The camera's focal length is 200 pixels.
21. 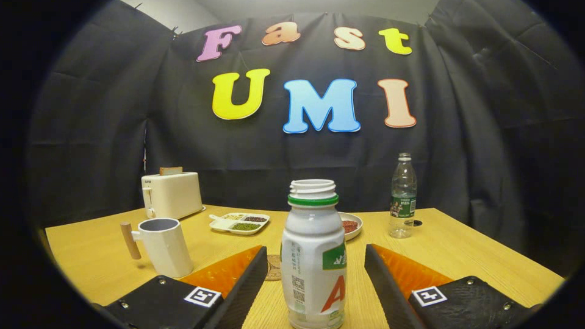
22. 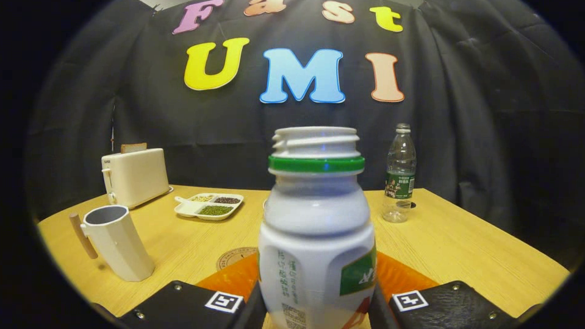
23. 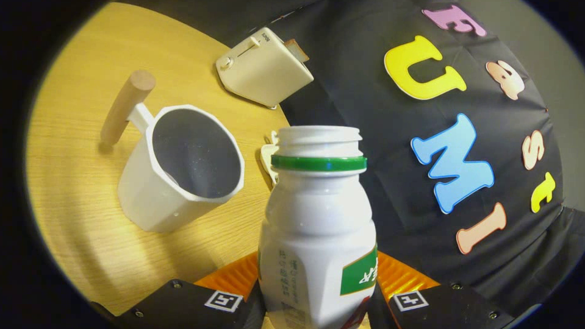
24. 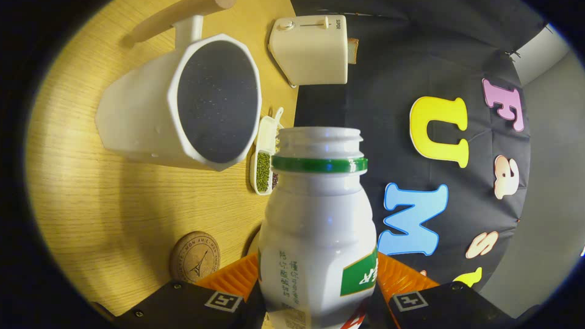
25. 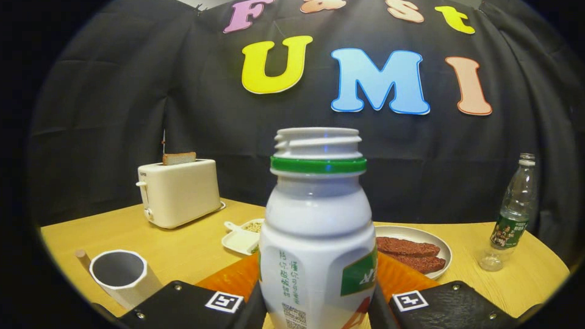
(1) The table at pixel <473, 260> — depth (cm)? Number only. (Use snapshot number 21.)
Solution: 20.4
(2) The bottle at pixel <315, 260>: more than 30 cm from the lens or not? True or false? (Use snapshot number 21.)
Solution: False.
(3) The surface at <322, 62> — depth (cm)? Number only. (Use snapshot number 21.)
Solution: 90.6
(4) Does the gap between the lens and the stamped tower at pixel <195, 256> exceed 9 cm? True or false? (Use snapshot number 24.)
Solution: True.
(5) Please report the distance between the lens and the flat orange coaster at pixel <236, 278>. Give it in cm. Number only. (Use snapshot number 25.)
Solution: 9.2
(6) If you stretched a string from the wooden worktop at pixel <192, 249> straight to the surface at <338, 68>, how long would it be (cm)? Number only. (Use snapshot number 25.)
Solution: 77.2
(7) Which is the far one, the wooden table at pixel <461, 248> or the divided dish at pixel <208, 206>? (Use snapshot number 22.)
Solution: divided dish
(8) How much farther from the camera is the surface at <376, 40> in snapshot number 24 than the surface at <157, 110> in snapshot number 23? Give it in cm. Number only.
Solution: 44.1
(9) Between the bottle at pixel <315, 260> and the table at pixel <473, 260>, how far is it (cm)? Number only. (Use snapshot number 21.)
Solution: 34.0
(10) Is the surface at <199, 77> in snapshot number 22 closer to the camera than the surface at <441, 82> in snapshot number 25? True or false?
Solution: False.
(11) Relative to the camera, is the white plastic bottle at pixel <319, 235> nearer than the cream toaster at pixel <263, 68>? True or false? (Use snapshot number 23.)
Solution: True.
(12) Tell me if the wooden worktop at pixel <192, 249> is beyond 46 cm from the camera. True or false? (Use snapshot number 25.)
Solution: False.
